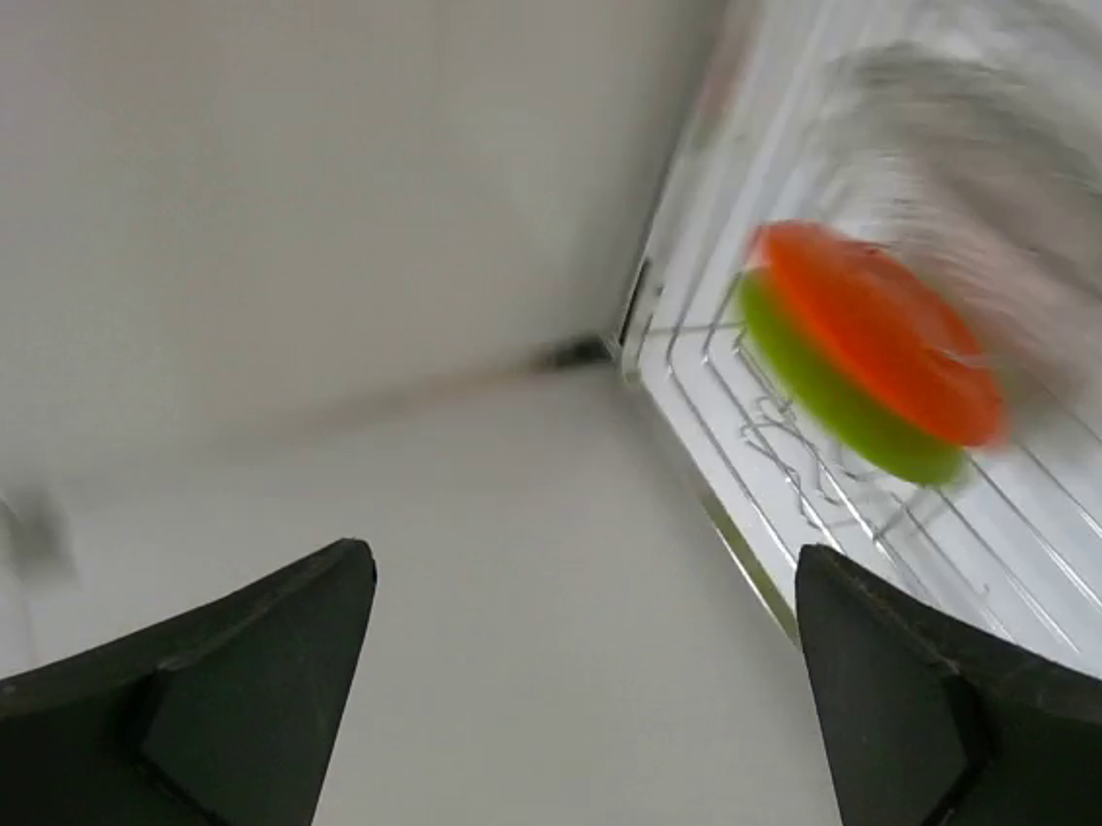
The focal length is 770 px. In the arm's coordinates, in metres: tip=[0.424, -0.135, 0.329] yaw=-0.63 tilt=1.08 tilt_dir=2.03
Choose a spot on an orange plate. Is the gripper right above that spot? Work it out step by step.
Orange plate: at (865, 311)
Going straight down, the gripper lands: right of the image
Error right in the image ~ -0.107 m
Error up in the image ~ -0.001 m
Image right, in the arm's axes = (cos(yaw), sin(yaw)) = (cos(-0.63), sin(-0.63)) = (0.808, -0.589)
Image up, in the arm's axes = (-sin(yaw), cos(yaw)) = (0.589, 0.808)
Move = error right * image right + error up * image up = -0.107 * (0.808, -0.589) + (-0.001) * (0.589, 0.808) = (-0.087, 0.062) m
Target = tip + move = (0.424, -0.135) + (-0.087, 0.062) = (0.337, -0.073) m
Length of the move = sqrt((-0.087)**2 + 0.062**2) = 0.107 m
Lined up (within 0.02 m)? 0.107 >= 0.02, so no
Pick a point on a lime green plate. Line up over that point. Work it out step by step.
Lime green plate: at (865, 426)
Going straight down, the gripper lands: right of the image
Error right in the image ~ -0.091 m
Error up in the image ~ -0.047 m
Image right, in the arm's axes = (cos(yaw), sin(yaw)) = (cos(-0.63), sin(-0.63)) = (0.808, -0.589)
Image up, in the arm's axes = (-sin(yaw), cos(yaw)) = (0.589, 0.808)
Move = error right * image right + error up * image up = -0.091 * (0.808, -0.589) + (-0.047) * (0.589, 0.808) = (-0.101, 0.016) m
Target = tip + move = (0.424, -0.135) + (-0.101, 0.016) = (0.323, -0.119) m
Length of the move = sqrt((-0.101)**2 + 0.016**2) = 0.102 m
Lined up before moving (within 0.02 m)? 0.102 >= 0.02, so no
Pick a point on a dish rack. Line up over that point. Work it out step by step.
Dish rack: at (1085, 543)
Going straight down, the gripper lands: right of the image
Error right in the image ~ -0.048 m
Error up in the image ~ -0.124 m
Image right, in the arm's axes = (cos(yaw), sin(yaw)) = (cos(-0.63), sin(-0.63)) = (0.808, -0.589)
Image up, in the arm's axes = (-sin(yaw), cos(yaw)) = (0.589, 0.808)
Move = error right * image right + error up * image up = -0.048 * (0.808, -0.589) + (-0.124) * (0.589, 0.808) = (-0.112, -0.072) m
Target = tip + move = (0.424, -0.135) + (-0.112, -0.072) = (0.312, -0.207) m
Length of the move = sqrt((-0.112)**2 + (-0.072)**2) = 0.133 m
Lined up before moving (within 0.02 m)? 0.133 >= 0.02, so no
